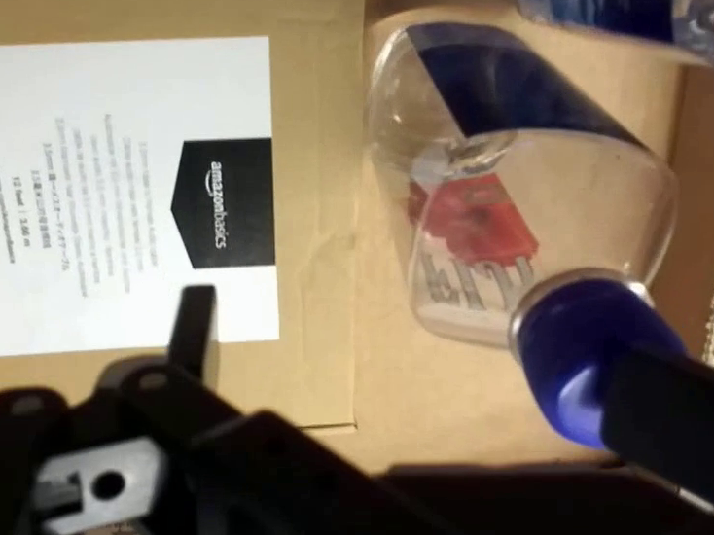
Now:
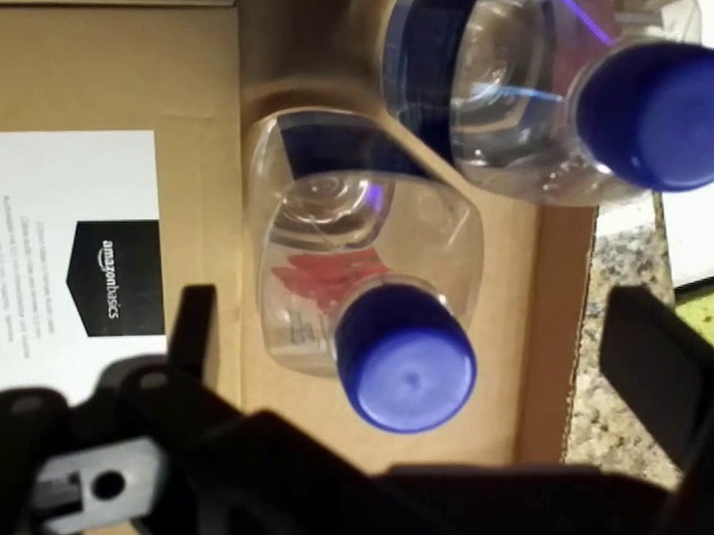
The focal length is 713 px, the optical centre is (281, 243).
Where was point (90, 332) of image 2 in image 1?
[196, 263]
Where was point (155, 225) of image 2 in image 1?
[267, 143]
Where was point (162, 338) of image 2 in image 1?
[272, 269]
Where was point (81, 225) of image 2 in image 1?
[187, 145]
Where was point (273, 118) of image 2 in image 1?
[399, 26]
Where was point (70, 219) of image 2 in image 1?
[176, 139]
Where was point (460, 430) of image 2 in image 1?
hidden
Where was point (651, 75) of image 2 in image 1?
out of view
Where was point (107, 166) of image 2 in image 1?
[217, 79]
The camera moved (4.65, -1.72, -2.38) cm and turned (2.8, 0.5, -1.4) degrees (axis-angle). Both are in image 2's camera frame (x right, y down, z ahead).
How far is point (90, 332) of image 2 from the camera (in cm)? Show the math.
In image 1: (196, 263)
Lens distortion: small
With the camera's turn undone = (196, 263) rotated by (-2.8, -0.5, 1.4) degrees = (189, 296)
Shift in x = 189 - 90 = 99 px
Pixels from centre = 189 - 281 = -92 px
Depth = (focal length · move right - pixels from centre · move ahead) / shift = (713 · 4.65 - (-92) · (-2.38)) / 99 = (3315.45 - 218.96) / 99 = 3096.49 / 99 = 31.3 cm
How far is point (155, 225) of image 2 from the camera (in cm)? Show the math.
In image 1: (267, 143)
Lens distortion: small
With the camera's turn undone = (267, 143) rotated by (-2.8, -0.5, 1.4) degrees = (263, 178)
Shift in x = 263 - 155 = 108 px
Pixels from centre = 263 - 281 = -18 px
Depth = (focal length · move right - pixels from centre · move ahead) / shift = (713 · 4.65 - (-18) · (-2.38)) / 108 = (3315.45 - 42.84) / 108 = 3272.61 / 108 = 30.3 cm
